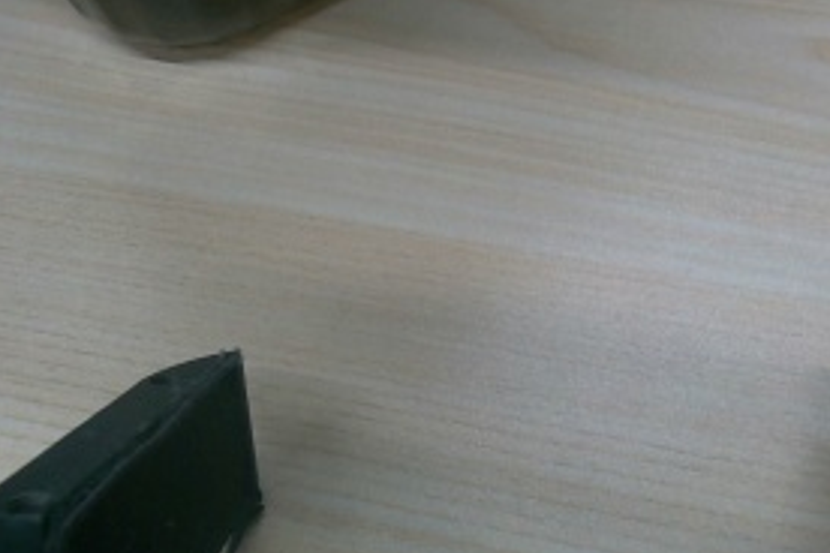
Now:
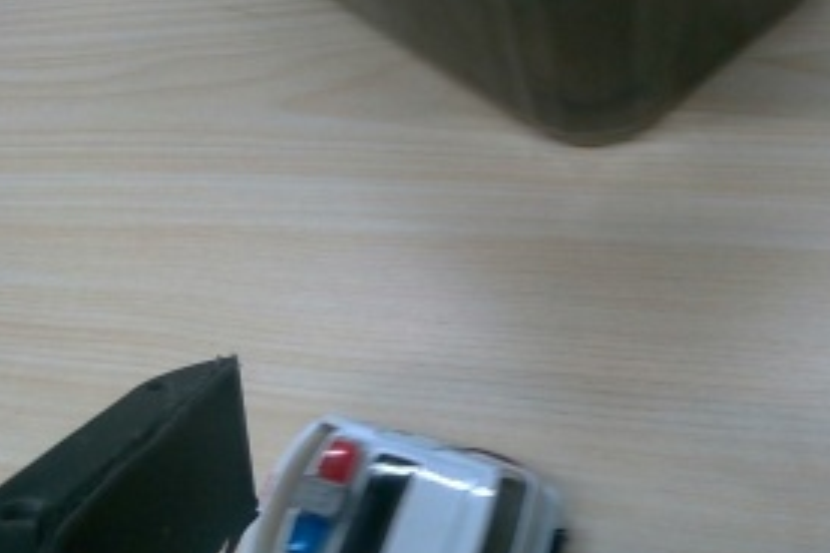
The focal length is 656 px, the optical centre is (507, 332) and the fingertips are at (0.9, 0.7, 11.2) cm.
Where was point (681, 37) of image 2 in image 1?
out of view
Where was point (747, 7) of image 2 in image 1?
out of view
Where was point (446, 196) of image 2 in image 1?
out of view
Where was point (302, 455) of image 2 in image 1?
out of view
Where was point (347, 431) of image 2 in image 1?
out of view
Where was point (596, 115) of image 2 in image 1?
[178, 18]
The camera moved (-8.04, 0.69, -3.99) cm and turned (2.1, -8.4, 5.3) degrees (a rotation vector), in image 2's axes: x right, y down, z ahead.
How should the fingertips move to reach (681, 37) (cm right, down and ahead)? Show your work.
Match in image 1: out of view, so can't triangulate
Depth by eye ≈ 17.8 cm
Right of the camera = (x − centre x) × depth ÷ focal length = (681 − 507) × 17.8 ÷ 656 = 4.7 cm
Down from the camera = (y − centre y) × depth ÷ focal length = (37 − 332) × 17.8 ÷ 656 = -8.0 cm
Offset = (right, down, depth) − fingertips = (4.7, -8.0, 17.8) − (0.9, 0.7, 11.2) = (3.8, -8.7, 6.6) cm
Would closing now pinch that exact spot? no
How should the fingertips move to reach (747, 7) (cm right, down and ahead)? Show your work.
Match in image 1: out of view, so can't triangulate
Depth by eye ≈ 19.1 cm
Right of the camera ≈ 7.1 cm
Down from the camera ≈ -9.6 cm
Offset = (right, down, depth) − fingertips = (7.1, -9.6, 19.1) − (0.9, 0.7, 11.2) = (6.2, -10.3, 7.9) cm
Would closing now pinch that exact spot? no
